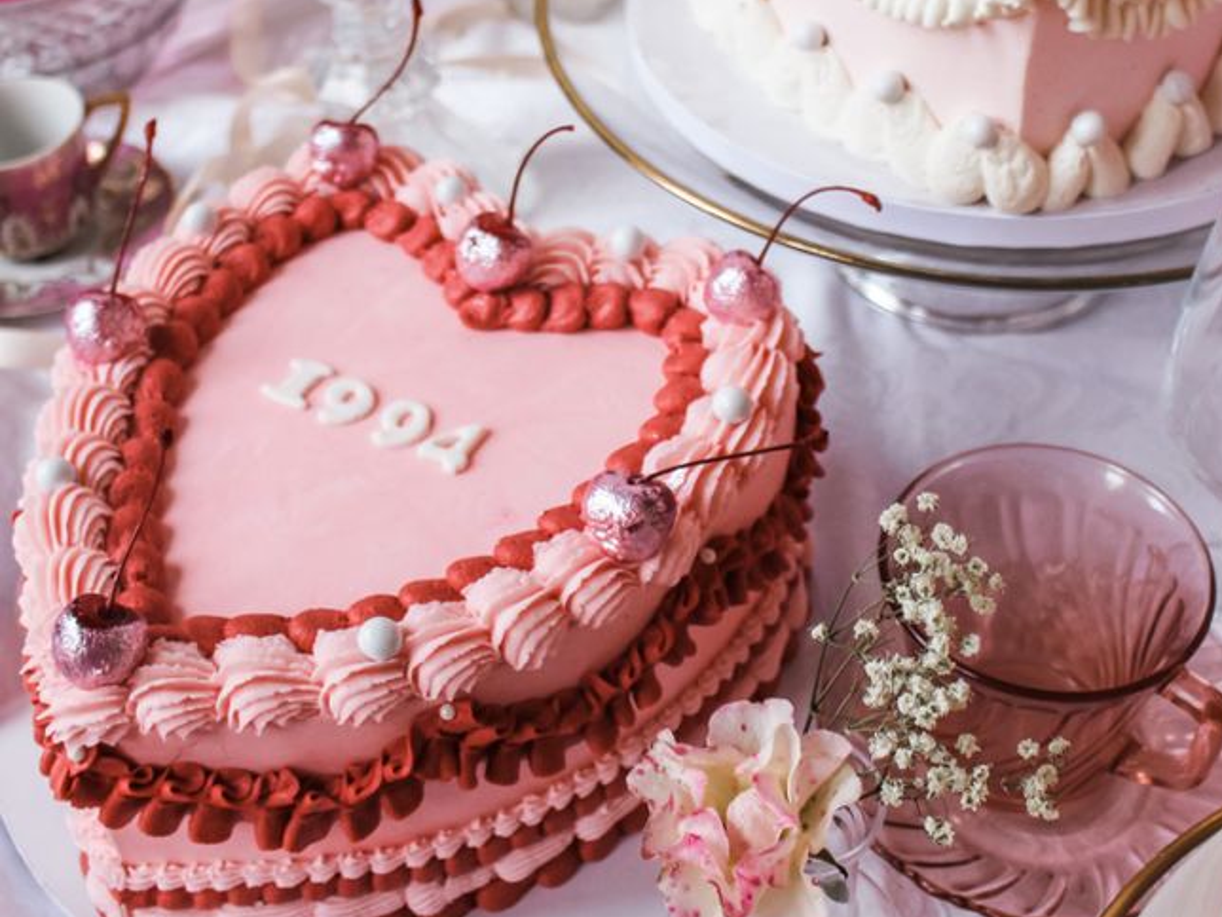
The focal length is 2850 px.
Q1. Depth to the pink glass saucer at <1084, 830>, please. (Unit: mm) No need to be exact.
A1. Approx. 795 mm.

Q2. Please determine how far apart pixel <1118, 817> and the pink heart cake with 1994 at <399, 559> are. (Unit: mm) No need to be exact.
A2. Approx. 214 mm.

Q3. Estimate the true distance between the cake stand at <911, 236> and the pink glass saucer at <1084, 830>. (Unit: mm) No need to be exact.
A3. Approx. 194 mm.

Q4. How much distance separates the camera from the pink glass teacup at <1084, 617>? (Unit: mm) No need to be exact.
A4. Approx. 801 mm.

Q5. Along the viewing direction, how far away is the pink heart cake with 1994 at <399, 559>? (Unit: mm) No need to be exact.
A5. Approx. 774 mm.

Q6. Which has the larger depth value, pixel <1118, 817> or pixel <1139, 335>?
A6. Pixel <1139, 335>.

